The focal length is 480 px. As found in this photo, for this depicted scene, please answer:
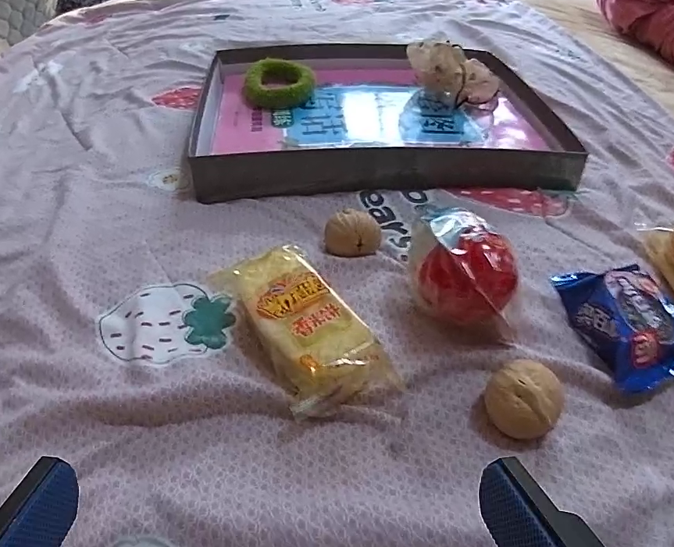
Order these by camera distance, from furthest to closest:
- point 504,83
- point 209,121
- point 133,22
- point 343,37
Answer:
point 133,22 > point 343,37 > point 504,83 > point 209,121

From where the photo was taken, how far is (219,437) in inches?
7.37

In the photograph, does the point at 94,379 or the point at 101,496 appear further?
the point at 94,379

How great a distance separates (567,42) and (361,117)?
504 millimetres

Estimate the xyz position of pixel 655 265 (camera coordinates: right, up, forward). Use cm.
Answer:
(21.7, 1.1, 27.6)

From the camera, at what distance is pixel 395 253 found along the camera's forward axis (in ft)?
0.926

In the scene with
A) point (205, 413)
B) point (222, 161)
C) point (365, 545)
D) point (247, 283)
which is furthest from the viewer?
point (222, 161)

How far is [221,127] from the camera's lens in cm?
39.5

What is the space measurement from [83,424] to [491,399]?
0.177 meters

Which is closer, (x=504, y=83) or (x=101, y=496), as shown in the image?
(x=101, y=496)

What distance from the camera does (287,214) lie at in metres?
0.315

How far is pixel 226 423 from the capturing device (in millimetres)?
193

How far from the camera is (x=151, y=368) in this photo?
210 millimetres

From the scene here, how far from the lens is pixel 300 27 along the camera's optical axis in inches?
23.43

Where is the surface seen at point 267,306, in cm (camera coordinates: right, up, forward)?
(-3.1, -1.5, 21.6)

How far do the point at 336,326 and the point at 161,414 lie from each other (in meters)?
0.086

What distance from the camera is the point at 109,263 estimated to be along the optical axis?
0.874ft

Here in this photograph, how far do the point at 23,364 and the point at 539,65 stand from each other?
2.092ft

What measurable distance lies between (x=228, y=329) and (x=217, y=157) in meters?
0.134

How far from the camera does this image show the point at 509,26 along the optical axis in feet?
2.184

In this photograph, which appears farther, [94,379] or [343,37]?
[343,37]

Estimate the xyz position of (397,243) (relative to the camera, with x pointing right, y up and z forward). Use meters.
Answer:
(0.037, 0.018, 0.294)

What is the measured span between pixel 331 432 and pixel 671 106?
2.275 feet
